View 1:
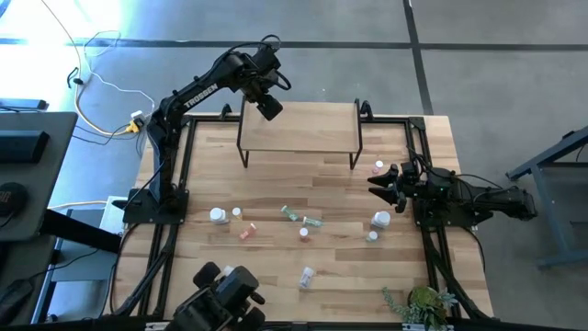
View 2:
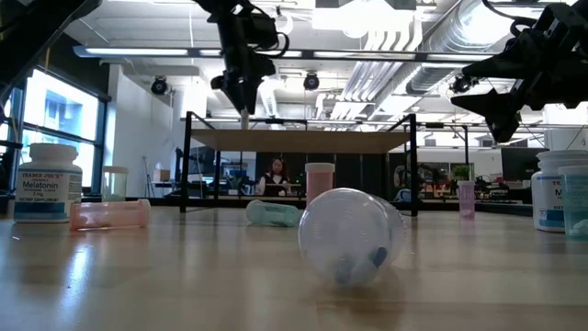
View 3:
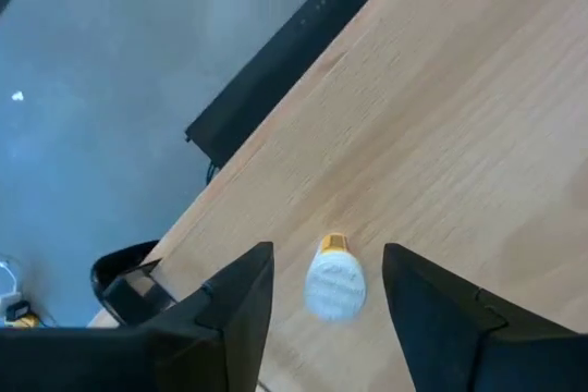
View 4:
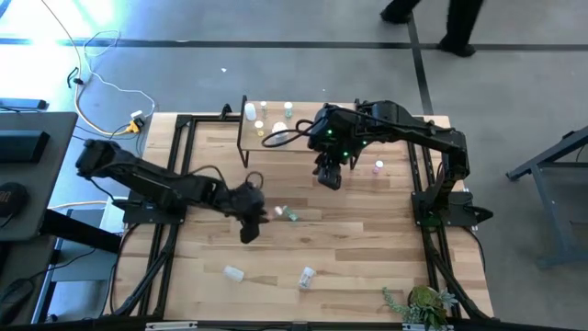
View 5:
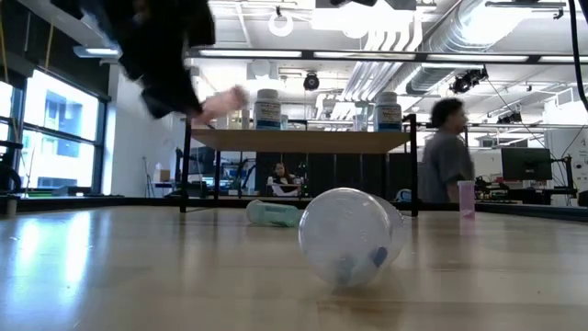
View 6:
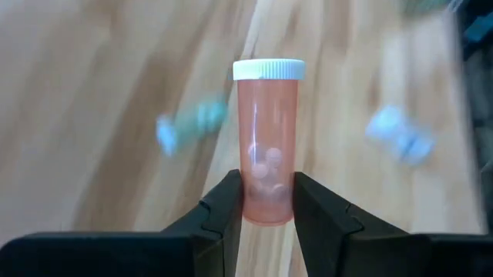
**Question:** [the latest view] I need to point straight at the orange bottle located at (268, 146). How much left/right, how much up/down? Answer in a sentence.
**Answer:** That's 3 mm to the left and 22 mm up.

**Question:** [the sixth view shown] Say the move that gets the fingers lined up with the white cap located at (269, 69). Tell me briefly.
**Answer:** 3 mm to the left and 49 mm up.

